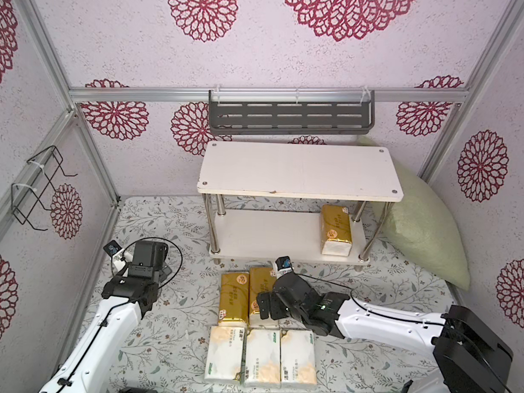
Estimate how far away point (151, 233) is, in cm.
113.4
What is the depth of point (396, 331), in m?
0.521
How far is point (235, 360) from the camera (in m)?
0.807
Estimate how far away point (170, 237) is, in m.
1.122
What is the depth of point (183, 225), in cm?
115.4
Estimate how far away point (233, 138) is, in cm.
109.6
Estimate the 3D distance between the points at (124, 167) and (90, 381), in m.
0.890
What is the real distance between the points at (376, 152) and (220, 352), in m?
0.676
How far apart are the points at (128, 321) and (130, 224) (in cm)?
69.9
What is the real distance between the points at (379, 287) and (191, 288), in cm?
58.5
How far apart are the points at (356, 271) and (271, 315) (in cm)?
40.0
